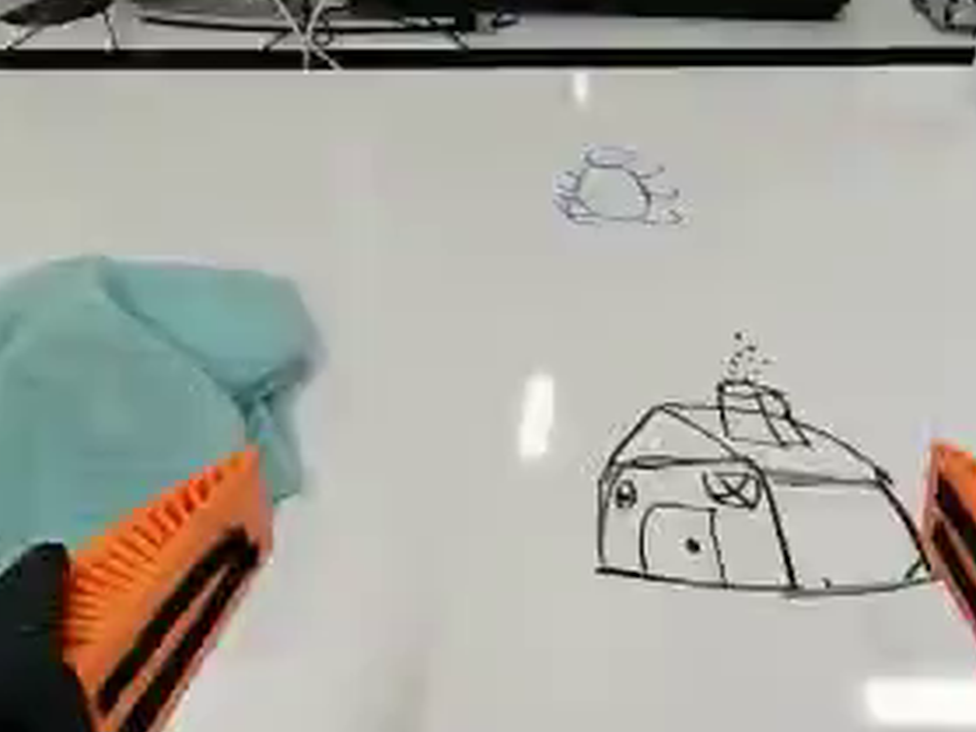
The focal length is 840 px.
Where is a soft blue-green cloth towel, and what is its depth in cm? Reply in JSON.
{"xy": [12, 415], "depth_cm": 29.0}
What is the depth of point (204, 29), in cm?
71.6
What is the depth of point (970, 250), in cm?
46.9
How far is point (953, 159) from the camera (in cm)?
55.1
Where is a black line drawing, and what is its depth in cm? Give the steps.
Pixel: (610, 187)
Edge pixels: (557, 183), (666, 188)
Size in pixels = √((666 − 557)² + (188 − 183)²) = 109 px
Actual size ≈ 6.8 cm
Depth = focal length × actual size ÷ size in pixels = 840 × 6.8 ÷ 109 = 52.4 cm
